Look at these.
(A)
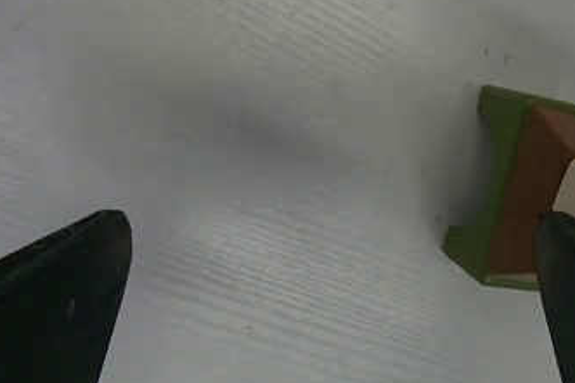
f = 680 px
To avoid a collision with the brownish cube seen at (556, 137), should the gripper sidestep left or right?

left

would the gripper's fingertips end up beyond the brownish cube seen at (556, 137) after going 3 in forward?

yes

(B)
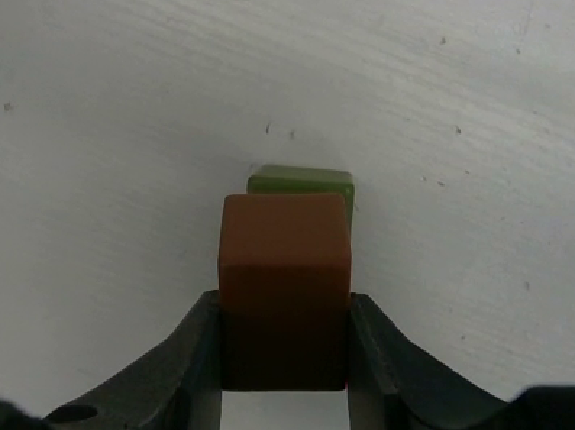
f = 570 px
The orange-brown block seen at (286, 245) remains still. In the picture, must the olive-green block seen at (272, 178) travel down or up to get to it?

down

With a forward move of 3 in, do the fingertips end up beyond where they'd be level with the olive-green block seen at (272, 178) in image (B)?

yes

